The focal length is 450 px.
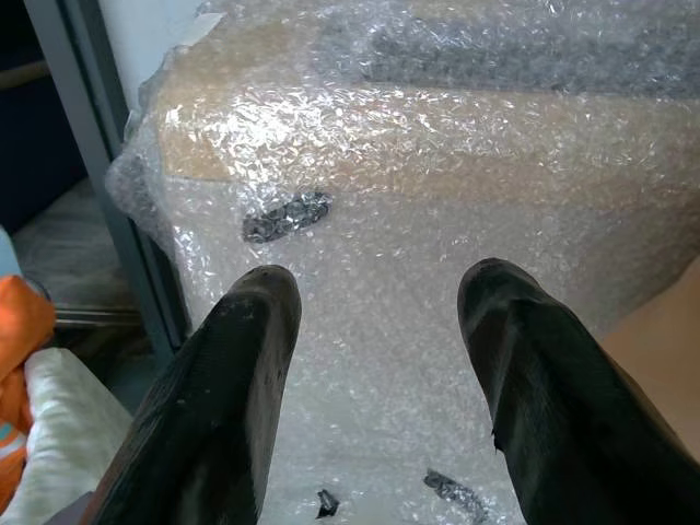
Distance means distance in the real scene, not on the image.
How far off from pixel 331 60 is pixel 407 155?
0.057 m

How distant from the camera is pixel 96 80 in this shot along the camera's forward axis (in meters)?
0.674

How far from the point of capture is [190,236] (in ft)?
0.798

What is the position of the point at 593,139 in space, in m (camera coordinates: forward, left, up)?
(0.195, -0.105, 0.055)

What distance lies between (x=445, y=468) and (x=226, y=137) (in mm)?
240

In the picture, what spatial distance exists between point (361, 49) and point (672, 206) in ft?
0.530

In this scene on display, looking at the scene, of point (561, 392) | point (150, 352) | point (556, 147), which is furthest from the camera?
point (150, 352)

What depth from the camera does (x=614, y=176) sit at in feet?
0.656

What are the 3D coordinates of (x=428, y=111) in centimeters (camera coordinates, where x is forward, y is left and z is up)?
(20.1, -3.2, 6.9)

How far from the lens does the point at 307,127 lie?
8.18 inches

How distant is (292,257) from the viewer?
22.9 centimetres

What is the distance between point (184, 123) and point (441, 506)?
11.54 inches

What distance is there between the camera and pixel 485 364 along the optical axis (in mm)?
88

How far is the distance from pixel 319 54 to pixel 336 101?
25 mm

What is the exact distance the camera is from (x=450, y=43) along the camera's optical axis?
20.2 cm

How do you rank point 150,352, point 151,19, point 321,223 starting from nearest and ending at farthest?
point 321,223 → point 151,19 → point 150,352

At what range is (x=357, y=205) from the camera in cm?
21.6

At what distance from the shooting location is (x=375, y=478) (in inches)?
11.86

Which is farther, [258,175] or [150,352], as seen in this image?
[150,352]

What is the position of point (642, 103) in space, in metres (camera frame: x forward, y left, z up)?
(0.190, -0.124, 0.069)

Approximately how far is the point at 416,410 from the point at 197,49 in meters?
0.232

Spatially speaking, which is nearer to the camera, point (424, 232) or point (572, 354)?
point (572, 354)

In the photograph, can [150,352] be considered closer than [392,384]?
No
